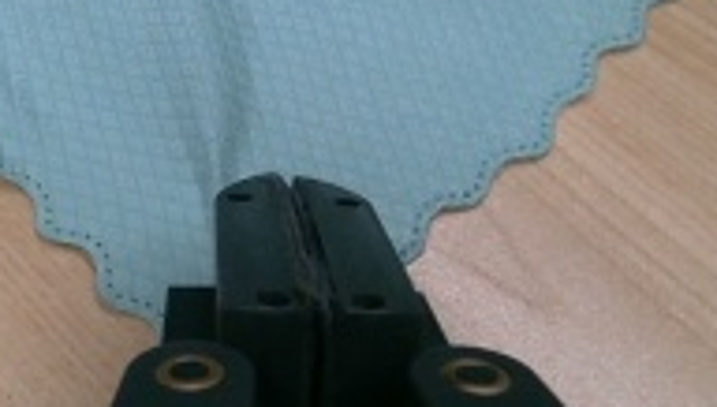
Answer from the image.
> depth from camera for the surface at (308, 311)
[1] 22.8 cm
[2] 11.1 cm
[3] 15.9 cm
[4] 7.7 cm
[4]
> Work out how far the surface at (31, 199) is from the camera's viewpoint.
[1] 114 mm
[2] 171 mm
[1]
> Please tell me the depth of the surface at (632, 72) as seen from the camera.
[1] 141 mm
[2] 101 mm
[1]
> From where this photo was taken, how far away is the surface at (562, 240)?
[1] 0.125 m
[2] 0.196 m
[1]
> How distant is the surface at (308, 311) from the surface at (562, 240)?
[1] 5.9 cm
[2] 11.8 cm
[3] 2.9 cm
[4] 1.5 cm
[1]
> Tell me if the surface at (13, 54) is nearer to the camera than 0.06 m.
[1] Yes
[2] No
[2]
